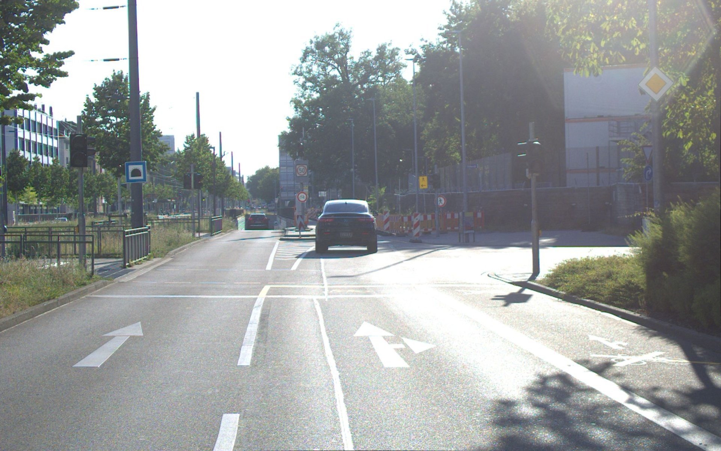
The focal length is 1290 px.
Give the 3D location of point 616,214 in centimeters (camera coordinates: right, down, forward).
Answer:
(1281, -31, 6373)

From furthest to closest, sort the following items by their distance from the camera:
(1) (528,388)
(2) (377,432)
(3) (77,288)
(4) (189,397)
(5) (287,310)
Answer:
(3) (77,288)
(5) (287,310)
(1) (528,388)
(4) (189,397)
(2) (377,432)

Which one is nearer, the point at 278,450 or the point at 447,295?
the point at 278,450

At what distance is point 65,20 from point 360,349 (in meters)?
8.15

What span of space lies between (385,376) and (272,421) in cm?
268

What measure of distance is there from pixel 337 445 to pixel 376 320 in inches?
353

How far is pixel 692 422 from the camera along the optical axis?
9.34 metres

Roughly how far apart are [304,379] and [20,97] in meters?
9.97

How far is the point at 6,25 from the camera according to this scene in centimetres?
1855

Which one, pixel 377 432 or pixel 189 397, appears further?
pixel 189 397

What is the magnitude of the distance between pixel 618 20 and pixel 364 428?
51.0 ft

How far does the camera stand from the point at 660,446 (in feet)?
27.4

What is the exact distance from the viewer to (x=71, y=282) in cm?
2312

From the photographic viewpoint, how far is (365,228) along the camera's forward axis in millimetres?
40656

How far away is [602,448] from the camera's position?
8164 mm

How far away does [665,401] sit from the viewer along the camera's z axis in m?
10.4

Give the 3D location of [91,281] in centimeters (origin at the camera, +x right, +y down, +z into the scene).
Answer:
(-495, 111, 2386)

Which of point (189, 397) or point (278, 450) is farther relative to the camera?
point (189, 397)

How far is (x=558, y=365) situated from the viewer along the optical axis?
12.7 metres

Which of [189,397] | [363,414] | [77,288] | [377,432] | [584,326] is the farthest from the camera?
[77,288]

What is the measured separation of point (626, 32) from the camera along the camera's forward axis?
23.0m

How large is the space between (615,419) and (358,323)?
7722 millimetres

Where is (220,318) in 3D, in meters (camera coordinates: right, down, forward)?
(-1.90, 1.34, 17.84)
